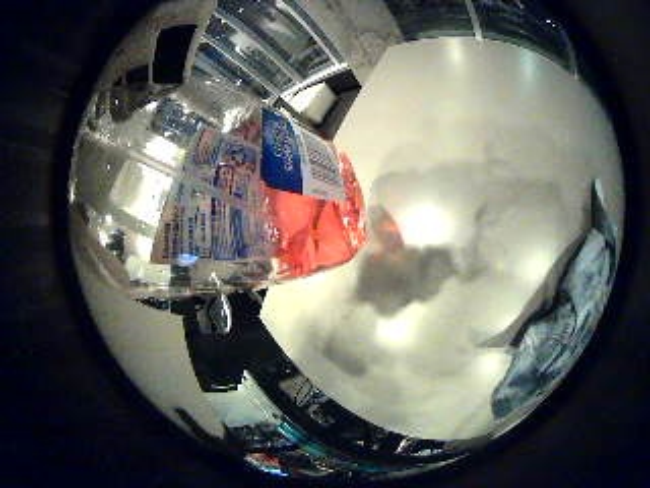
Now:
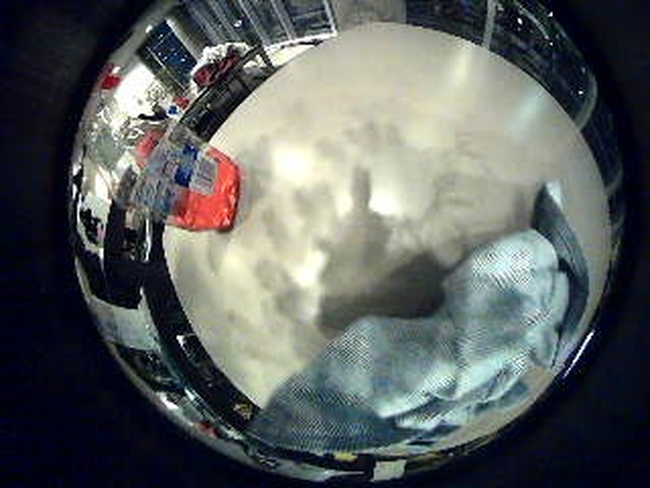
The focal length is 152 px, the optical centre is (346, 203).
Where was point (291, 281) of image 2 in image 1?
[475, 329]
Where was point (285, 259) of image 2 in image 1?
[467, 316]
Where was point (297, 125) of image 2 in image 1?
[423, 188]
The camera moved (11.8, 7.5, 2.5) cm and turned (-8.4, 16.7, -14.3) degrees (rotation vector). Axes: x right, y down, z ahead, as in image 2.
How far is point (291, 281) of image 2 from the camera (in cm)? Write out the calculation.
Same point in image 1: (475, 329)
Lens distortion: too large to triangulate
Estimated depth ≈ 12.5 cm
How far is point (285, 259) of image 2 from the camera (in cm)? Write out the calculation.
Same point in image 1: (467, 316)
Lens distortion: too large to triangulate
Estimated depth ≈ 13.3 cm
